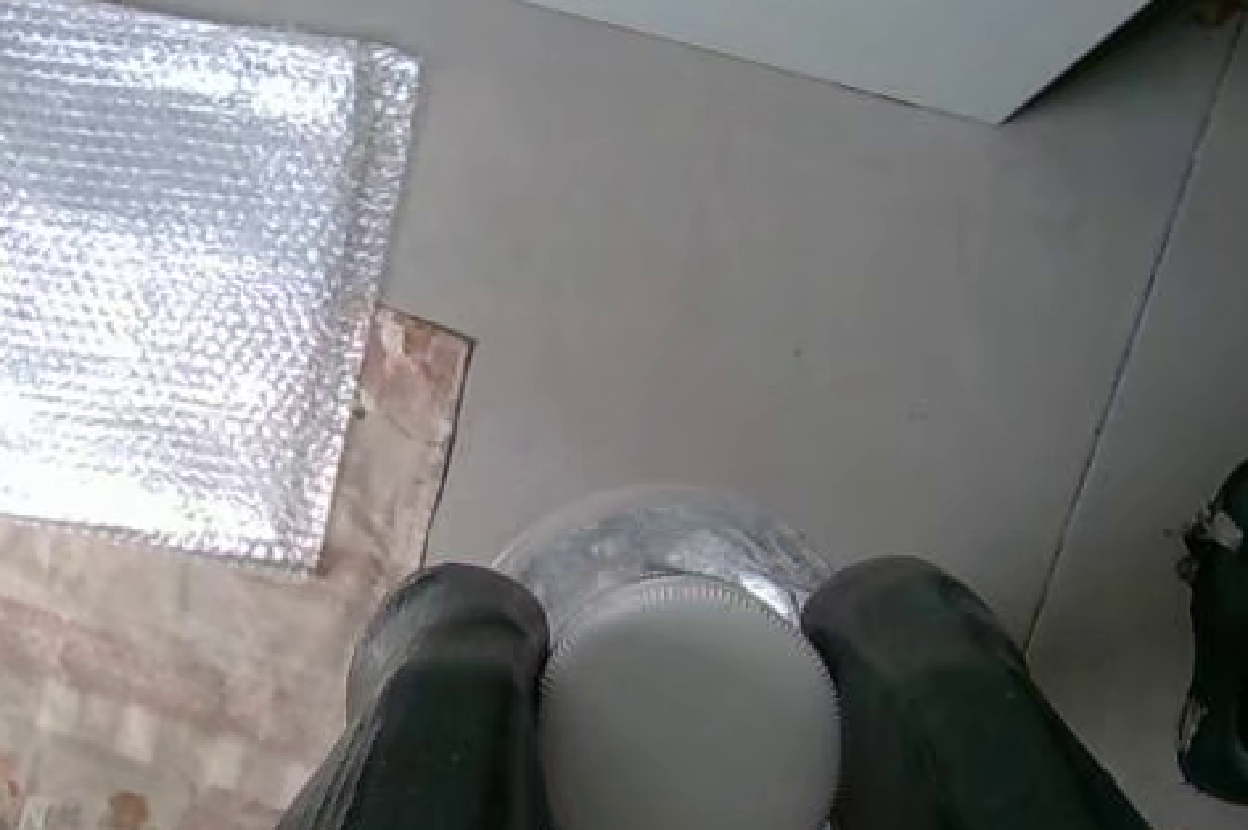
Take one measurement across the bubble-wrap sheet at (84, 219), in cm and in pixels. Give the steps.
Actual size ≈ 28.0 cm
Opposite edges: (36, 516), (120, 8)
Size in the image = √((120 − 36)² + (516 − 8)²) = 515 px
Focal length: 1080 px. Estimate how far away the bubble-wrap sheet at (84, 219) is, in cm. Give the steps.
Distance from the camera = focal length × actual size ÷ size in the image = 1080 × 28.0 ÷ 515 = 58.7 cm
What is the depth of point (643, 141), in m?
0.577
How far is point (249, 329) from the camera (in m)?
0.590
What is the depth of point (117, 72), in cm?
56.5
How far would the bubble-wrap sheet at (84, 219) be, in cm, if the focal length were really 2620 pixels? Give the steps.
Distance from the camera = focal length × actual size ÷ size in the image = 2620 × 28.0 ÷ 515 = 142.4 cm
